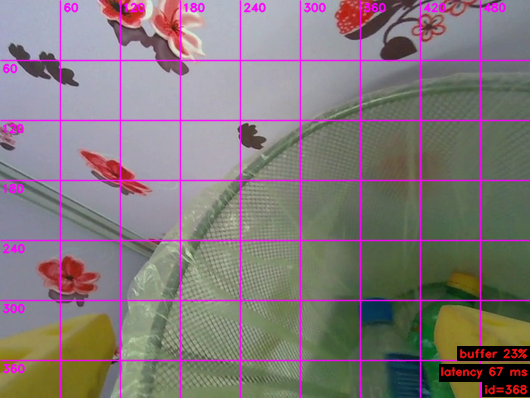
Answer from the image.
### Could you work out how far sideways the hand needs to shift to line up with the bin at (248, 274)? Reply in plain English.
16 millimeters to the left to line up with the bin at (248, 274).

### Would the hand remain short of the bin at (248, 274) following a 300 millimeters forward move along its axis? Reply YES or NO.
NO.

